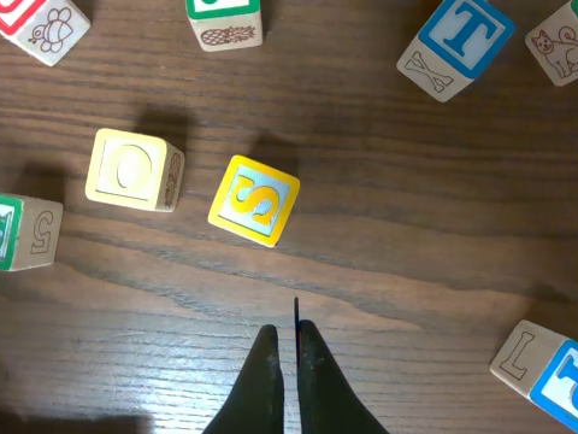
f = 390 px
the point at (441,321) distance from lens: 187 mm
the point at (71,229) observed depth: 184 mm
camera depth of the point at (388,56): 189 mm
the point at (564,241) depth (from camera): 189 mm
